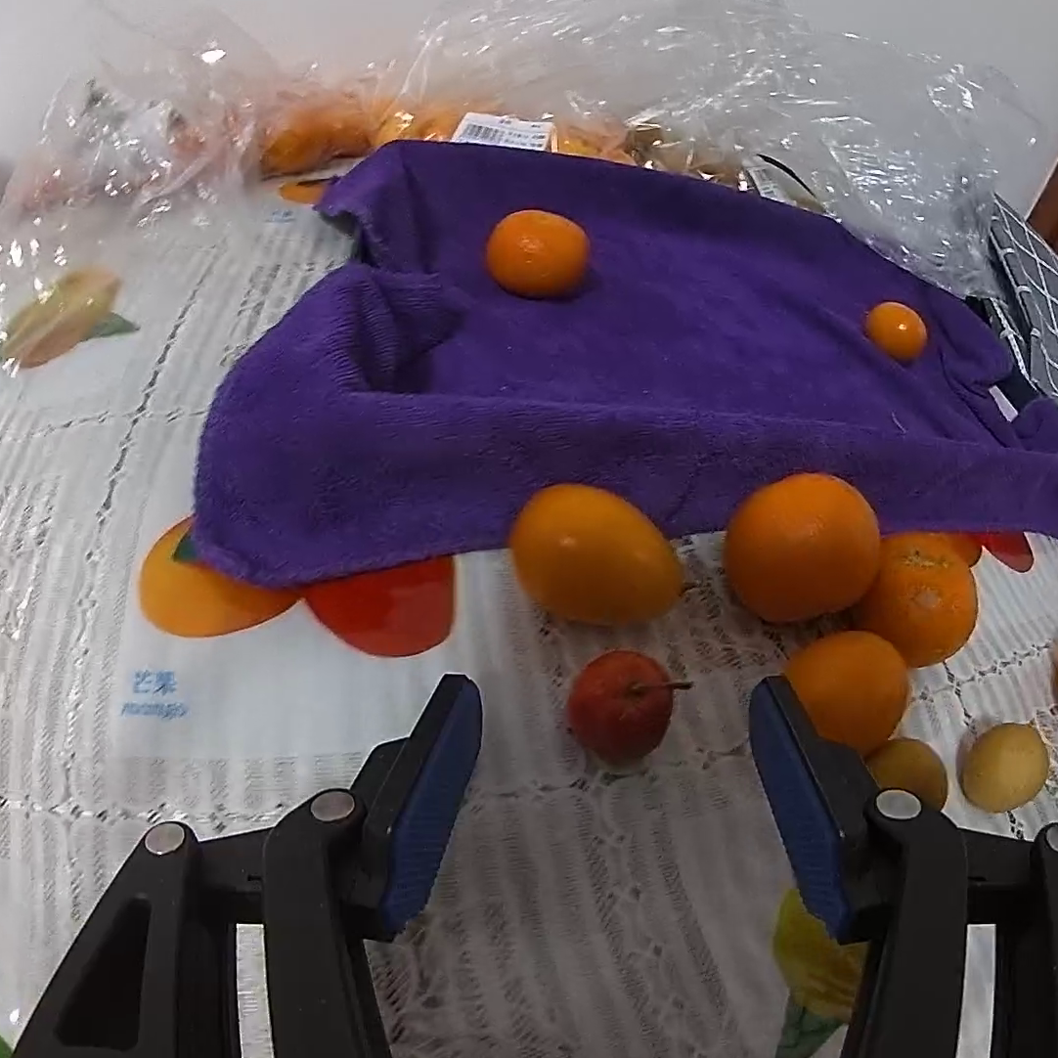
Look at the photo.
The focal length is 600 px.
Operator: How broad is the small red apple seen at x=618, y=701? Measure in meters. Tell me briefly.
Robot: Close to 0.022 m.
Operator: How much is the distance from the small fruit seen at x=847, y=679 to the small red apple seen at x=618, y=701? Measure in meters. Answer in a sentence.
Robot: I get 0.053 m.
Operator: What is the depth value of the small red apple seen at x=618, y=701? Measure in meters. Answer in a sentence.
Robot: Its depth is about 0.120 m.
